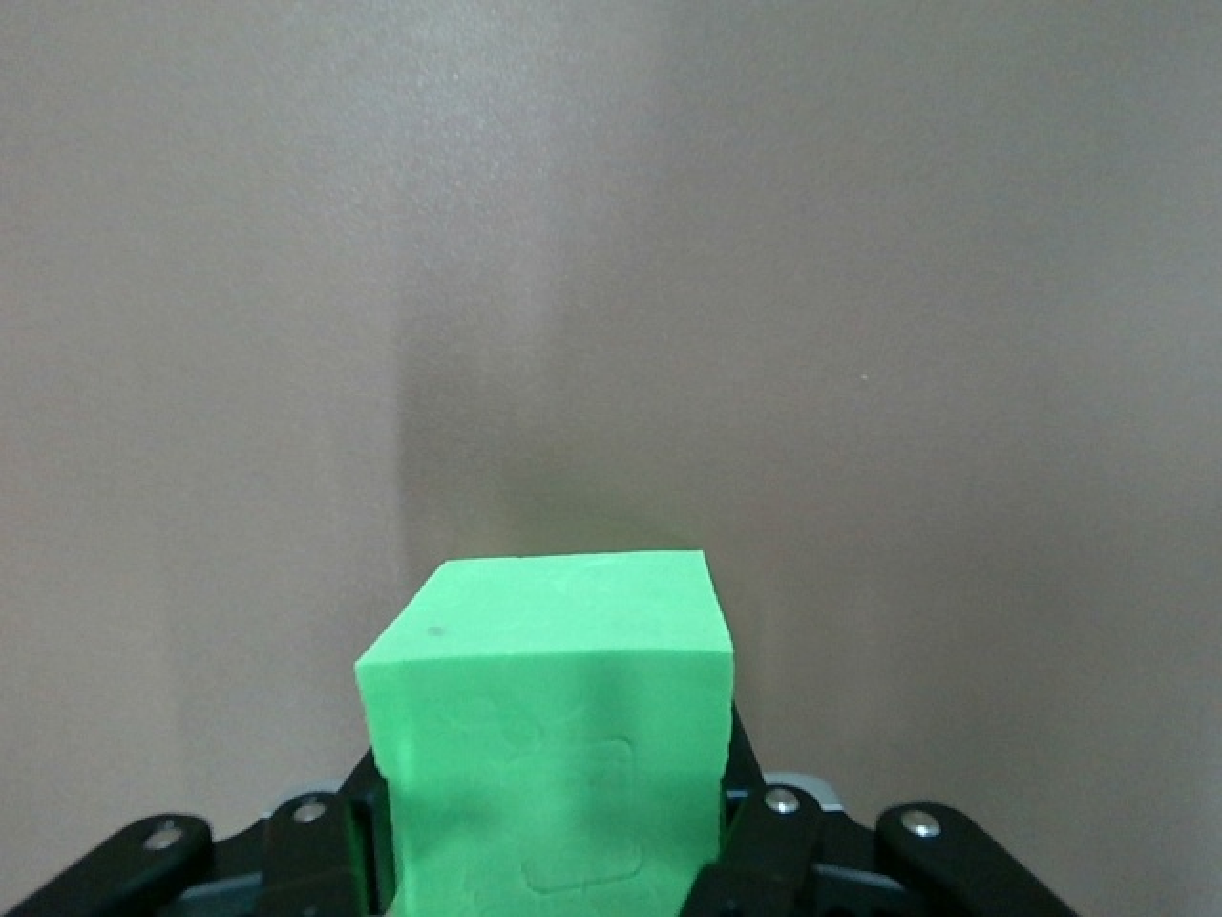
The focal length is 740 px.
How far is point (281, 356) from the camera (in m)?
0.17
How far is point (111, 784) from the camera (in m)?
0.19
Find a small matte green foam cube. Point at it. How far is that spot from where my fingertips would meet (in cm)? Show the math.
Where the fingertips would meet: at (566, 730), depth ≈ 16.4 cm
Small matte green foam cube: at (545, 696), depth ≈ 11.6 cm
Forward = object depth - fingertip depth = 11.6 - 16.4 = -4.8 cm
Right of the fingertips ≈ 0.0 cm
Down from the fingertips ≈ -2.3 cm
Distance = √(forward² + right² + down²) = √((-4.8)² + 0.0² + (-2.3)²) = 5.3 cm
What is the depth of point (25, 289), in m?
0.17
